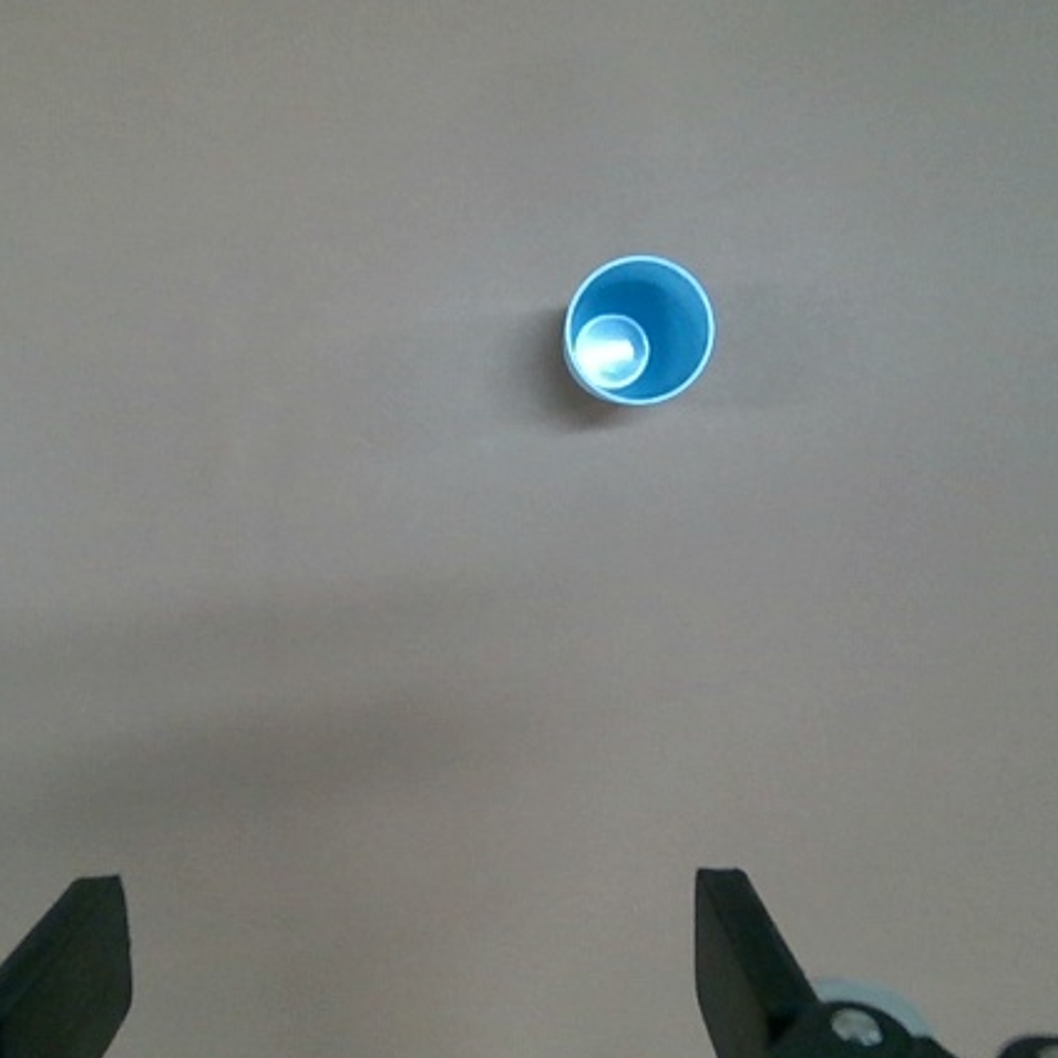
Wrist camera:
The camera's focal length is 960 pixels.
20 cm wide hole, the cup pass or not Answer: yes
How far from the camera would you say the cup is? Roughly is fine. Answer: 59 cm
